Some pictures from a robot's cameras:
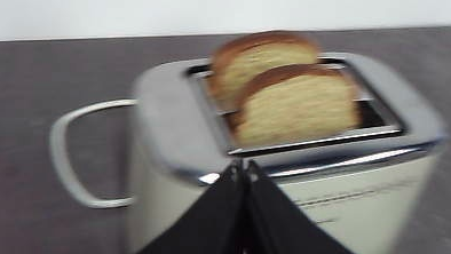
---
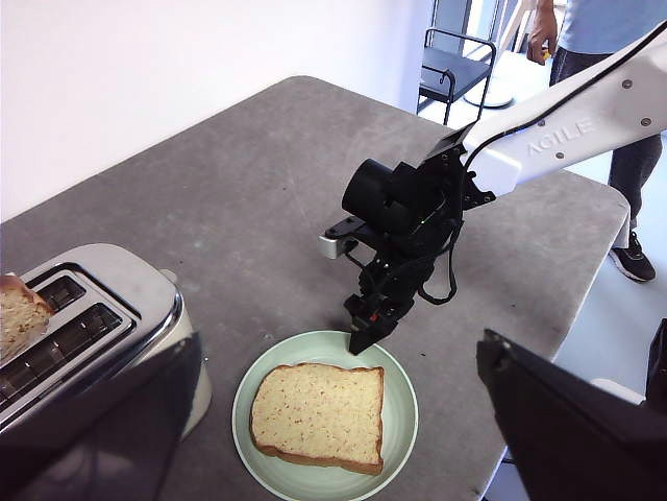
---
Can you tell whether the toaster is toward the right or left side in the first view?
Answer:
right
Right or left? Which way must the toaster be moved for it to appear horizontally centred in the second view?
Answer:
right
